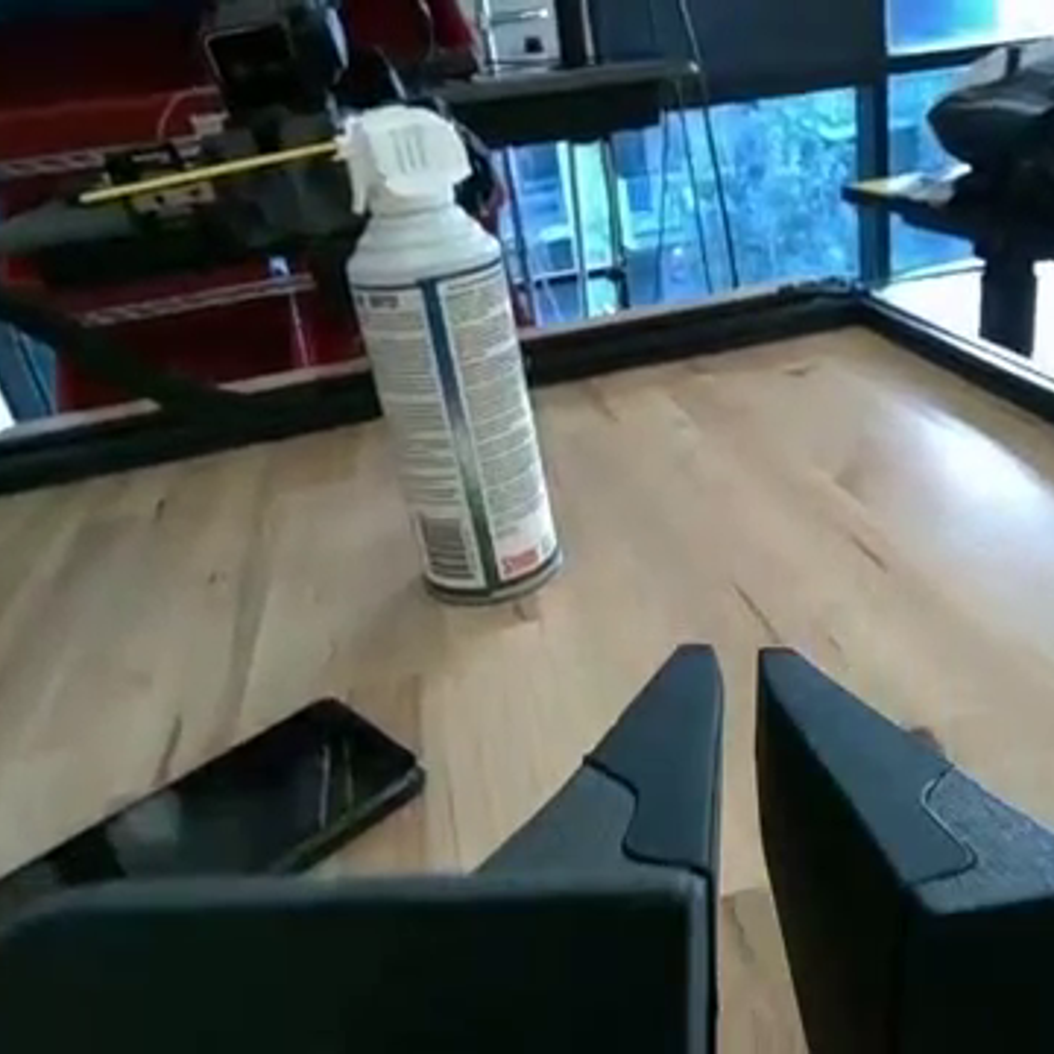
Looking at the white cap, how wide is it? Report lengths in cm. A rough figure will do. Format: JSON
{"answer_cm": 5}
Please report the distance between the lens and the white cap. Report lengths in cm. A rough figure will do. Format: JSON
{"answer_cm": 38}
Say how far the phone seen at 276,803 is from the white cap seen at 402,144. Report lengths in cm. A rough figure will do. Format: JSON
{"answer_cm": 26}
